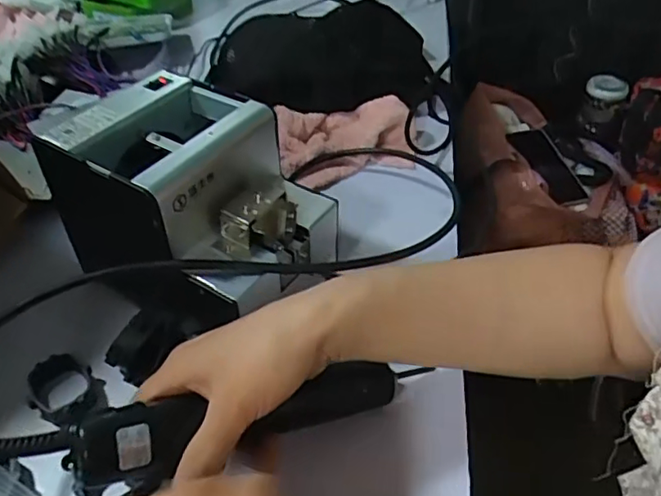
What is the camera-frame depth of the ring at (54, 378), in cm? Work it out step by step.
Opposite edges: (28, 401), (108, 400)
Physical span across the view ≈ 5.6 cm
Span in pixels = √((108 − 28)² + (401 − 400)²) = 80 px
Focal length ≈ 570 px
Distance = focal length × physical span / span in pixels = 570 × 5.6 / 80 = 39.9 cm
